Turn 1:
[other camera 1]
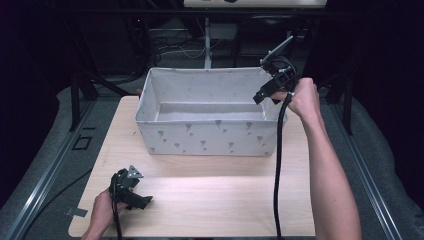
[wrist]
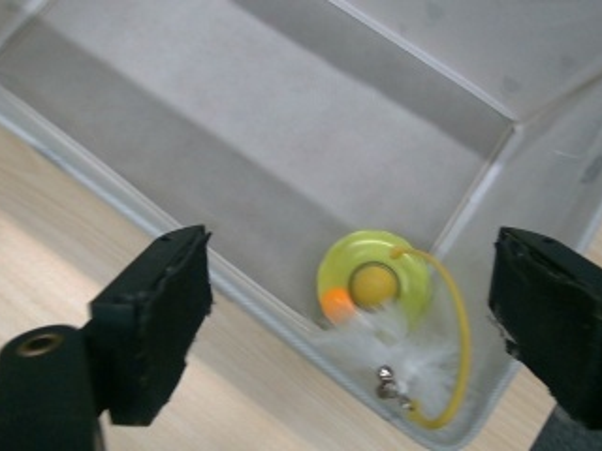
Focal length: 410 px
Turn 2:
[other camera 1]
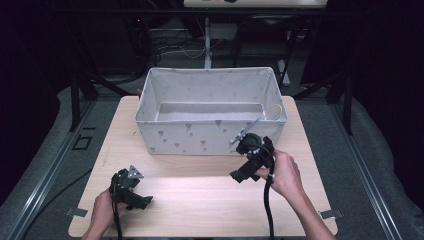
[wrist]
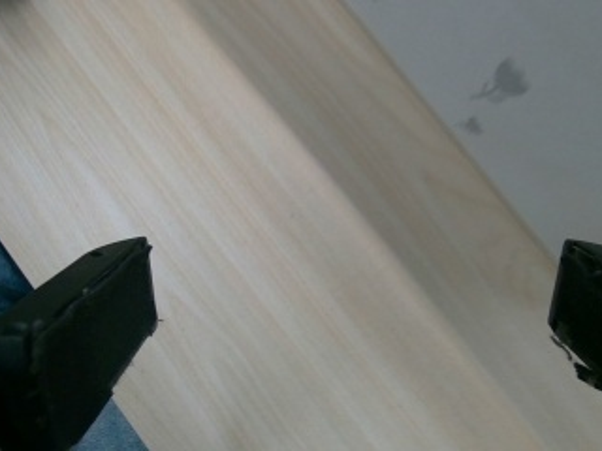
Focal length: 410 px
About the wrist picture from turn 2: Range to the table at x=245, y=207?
0.264 meters.
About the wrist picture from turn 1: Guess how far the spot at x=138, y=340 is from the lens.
0.067 meters.
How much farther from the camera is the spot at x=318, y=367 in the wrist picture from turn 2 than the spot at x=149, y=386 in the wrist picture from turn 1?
0.182 meters.
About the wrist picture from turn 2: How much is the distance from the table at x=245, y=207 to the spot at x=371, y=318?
0.106 meters.
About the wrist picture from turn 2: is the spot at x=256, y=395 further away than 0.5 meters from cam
No.
